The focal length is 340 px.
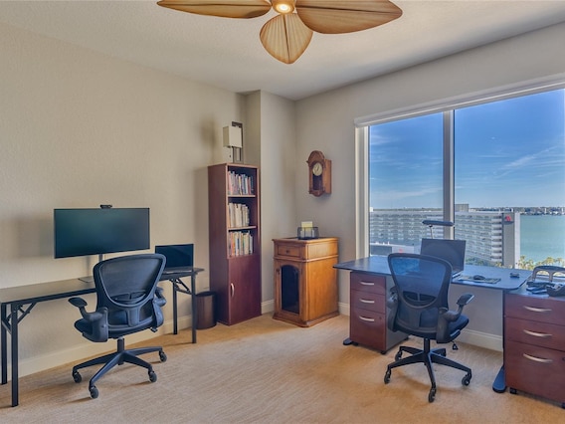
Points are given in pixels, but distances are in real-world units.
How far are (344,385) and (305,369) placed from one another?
1.21 ft

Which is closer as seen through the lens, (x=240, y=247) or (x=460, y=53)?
(x=460, y=53)

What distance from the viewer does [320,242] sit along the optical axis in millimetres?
3873

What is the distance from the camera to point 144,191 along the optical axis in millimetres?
3462

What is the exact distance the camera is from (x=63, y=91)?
9.78 feet

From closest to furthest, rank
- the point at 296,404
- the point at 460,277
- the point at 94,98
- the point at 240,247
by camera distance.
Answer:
the point at 296,404 → the point at 460,277 → the point at 94,98 → the point at 240,247

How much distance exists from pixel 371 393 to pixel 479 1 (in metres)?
2.85

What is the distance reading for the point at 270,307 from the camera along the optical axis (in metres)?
4.29

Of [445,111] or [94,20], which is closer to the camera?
[94,20]

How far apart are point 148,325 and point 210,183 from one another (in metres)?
1.79

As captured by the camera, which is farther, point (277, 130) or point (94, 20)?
point (277, 130)

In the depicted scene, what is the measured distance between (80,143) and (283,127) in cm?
236

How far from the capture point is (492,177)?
3.08 metres

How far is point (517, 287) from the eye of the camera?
7.50 ft

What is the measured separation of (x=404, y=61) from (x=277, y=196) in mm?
2106

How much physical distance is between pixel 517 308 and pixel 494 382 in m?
0.59

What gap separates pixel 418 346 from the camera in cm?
310

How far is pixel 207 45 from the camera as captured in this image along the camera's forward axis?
3.00m

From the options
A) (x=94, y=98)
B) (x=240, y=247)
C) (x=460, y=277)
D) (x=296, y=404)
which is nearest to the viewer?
(x=296, y=404)

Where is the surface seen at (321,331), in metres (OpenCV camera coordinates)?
(0.41, 1.25, 3.53)

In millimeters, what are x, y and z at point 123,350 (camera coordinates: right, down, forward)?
(-1262, 1107, 2764)

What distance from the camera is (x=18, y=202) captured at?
2759 mm

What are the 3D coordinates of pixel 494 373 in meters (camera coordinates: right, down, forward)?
(1.63, 1.24, 2.56)
